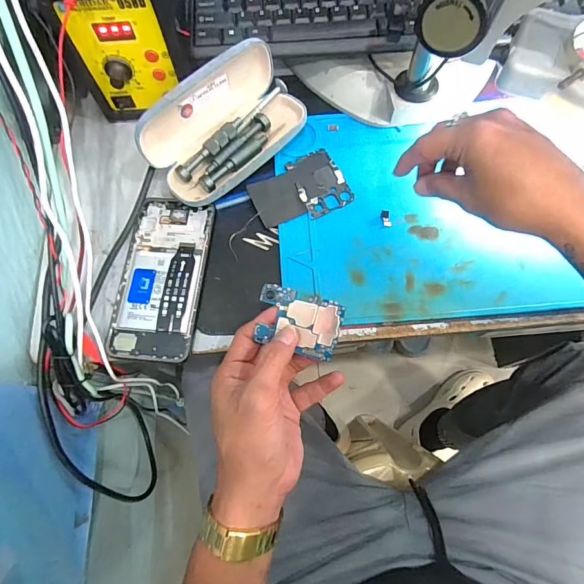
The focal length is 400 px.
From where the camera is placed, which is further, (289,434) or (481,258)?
(481,258)

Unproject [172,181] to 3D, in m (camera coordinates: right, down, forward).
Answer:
(-0.118, -0.110, 0.393)

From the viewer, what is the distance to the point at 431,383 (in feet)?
3.353

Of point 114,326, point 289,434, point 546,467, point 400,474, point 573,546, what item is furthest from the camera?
point 400,474

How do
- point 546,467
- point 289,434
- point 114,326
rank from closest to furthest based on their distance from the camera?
point 289,434, point 114,326, point 546,467

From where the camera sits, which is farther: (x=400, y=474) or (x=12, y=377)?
(x=400, y=474)

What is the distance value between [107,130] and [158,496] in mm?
521

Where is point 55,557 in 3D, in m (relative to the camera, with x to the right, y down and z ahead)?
(-0.216, 0.242, 0.361)

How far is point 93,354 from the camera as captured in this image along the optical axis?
13.83 inches

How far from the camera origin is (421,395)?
1018 mm

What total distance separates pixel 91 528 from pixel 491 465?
46.6cm

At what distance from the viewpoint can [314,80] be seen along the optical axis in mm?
431

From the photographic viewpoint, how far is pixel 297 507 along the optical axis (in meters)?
0.471

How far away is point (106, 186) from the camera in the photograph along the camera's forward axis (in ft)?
1.354

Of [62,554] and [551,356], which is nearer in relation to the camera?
[62,554]

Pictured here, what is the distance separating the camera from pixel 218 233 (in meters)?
0.385

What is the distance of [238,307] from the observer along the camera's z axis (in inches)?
14.47

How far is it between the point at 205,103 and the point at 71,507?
16.58 inches

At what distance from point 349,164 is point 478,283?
172mm

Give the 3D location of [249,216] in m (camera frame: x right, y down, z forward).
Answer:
(-0.042, -0.074, 0.392)

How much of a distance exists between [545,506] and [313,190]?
429mm

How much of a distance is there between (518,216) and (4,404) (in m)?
0.411

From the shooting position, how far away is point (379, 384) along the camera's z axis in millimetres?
1019
